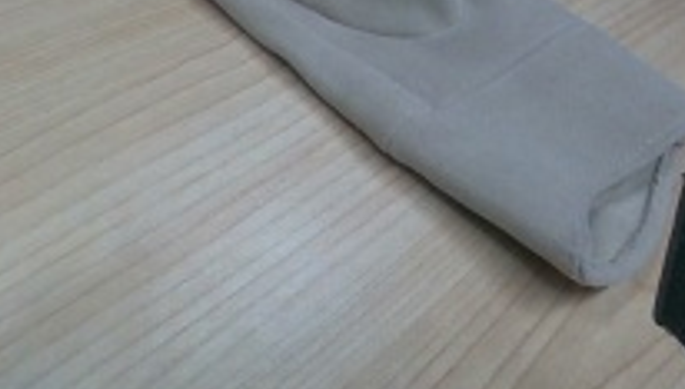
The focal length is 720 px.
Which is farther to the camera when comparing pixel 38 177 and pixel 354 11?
pixel 354 11

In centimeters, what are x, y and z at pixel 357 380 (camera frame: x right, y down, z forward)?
(0.2, 3.8, 15.0)

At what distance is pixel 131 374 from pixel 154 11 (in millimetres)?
123

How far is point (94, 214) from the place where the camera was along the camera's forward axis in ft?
0.545

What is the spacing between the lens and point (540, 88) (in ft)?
0.720

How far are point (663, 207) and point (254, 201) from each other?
0.342 ft

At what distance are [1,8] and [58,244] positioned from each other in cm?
9.6

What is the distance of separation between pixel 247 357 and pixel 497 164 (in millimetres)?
86

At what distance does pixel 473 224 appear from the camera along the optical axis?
18.4 cm

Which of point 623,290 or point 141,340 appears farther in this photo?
point 623,290

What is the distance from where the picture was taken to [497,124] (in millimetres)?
208

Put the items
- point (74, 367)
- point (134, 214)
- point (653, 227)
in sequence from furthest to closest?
point (653, 227), point (134, 214), point (74, 367)

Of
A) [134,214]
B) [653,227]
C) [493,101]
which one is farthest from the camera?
[493,101]

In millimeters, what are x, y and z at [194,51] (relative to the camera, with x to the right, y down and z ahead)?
(-45, -43, 211)

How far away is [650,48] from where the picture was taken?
0.807ft

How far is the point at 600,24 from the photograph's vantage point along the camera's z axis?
251 millimetres

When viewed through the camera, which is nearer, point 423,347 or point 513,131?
point 423,347

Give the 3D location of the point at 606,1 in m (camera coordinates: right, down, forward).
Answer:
(0.091, -0.068, 0.262)

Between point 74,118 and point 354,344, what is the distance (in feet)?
0.311

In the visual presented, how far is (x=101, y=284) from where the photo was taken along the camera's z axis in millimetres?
155

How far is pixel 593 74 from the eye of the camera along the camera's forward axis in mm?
220

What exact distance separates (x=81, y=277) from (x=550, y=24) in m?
0.160

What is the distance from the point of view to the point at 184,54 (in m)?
0.209
